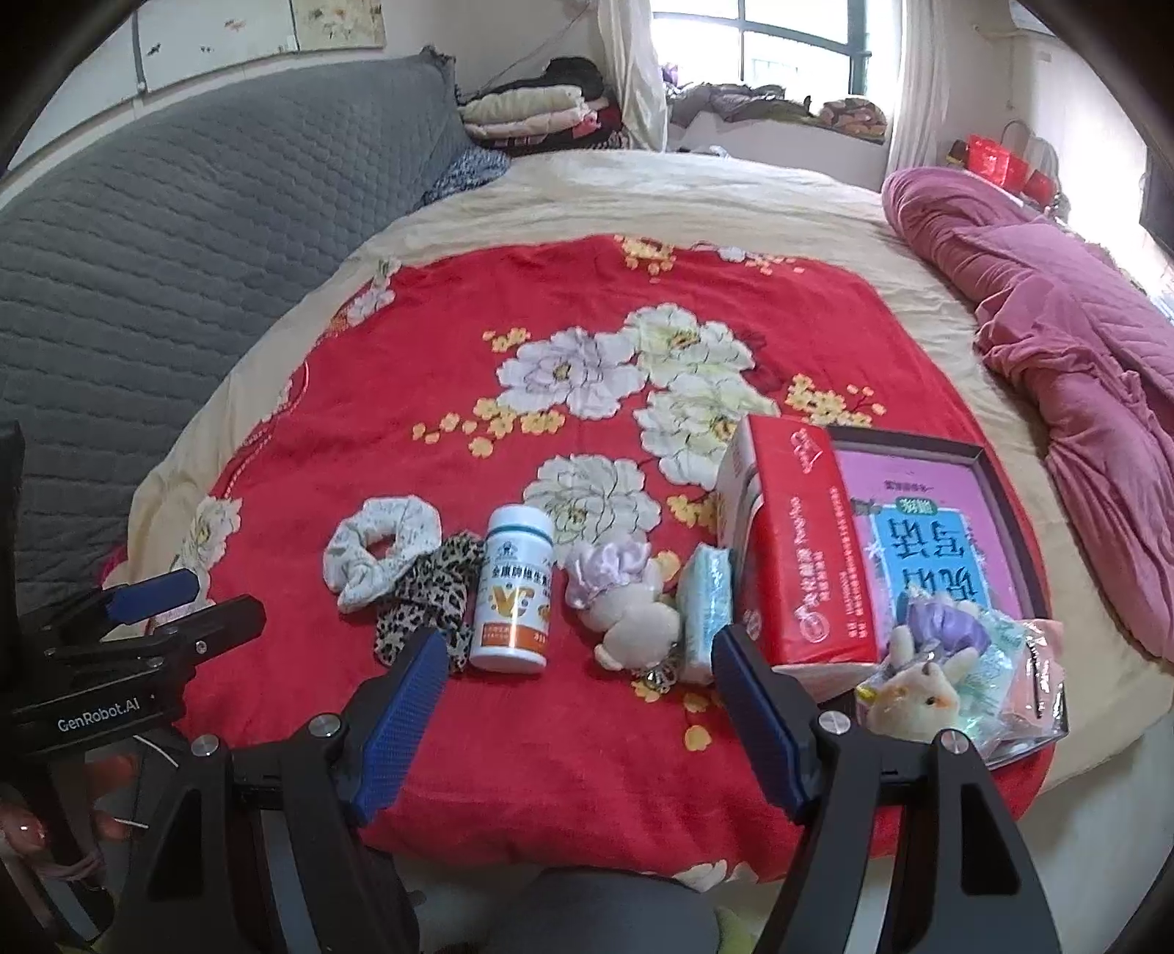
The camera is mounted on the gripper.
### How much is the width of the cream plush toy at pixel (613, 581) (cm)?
approximately 5.8 centimeters

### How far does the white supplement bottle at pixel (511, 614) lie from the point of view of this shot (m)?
approximately 0.267 meters

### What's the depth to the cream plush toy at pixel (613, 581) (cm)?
approximately 28.2 centimeters

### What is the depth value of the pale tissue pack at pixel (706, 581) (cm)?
approximately 25.6 centimeters

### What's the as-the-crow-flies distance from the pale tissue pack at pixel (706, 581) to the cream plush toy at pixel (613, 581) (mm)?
approximately 60 millimeters

